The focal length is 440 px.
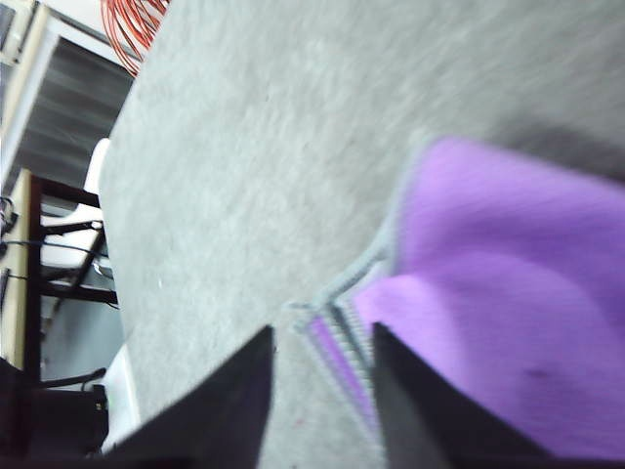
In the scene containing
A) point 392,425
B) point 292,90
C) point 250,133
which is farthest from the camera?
point 250,133

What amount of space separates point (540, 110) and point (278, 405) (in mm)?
183

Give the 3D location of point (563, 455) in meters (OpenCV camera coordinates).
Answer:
(0.070, 0.064, 0.127)

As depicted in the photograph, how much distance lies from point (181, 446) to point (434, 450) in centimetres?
4.0

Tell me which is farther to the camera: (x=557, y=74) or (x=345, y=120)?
(x=345, y=120)

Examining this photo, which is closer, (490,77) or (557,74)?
(557,74)

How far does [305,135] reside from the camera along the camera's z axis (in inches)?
10.72

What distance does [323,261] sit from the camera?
0.23 metres

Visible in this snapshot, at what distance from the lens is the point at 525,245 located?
14.0 centimetres

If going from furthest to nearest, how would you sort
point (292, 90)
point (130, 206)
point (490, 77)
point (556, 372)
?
point (130, 206) → point (292, 90) → point (490, 77) → point (556, 372)

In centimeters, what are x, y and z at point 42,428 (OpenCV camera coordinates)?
(-22.3, 15.7, 35.5)

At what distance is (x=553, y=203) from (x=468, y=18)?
0.367 ft

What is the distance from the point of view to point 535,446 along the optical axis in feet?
0.23

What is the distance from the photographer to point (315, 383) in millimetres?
216

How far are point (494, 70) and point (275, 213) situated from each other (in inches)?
5.76

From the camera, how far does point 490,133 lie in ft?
0.58

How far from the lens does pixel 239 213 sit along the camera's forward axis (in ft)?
1.01

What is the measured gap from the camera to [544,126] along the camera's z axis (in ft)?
0.53

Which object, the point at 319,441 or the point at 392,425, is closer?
the point at 392,425

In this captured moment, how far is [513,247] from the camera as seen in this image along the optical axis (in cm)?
14.3

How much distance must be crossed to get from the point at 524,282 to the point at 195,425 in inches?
4.31

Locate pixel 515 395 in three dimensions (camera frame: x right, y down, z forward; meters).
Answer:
(0.060, 0.050, 0.138)

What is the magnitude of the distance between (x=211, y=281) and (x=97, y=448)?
0.660 ft
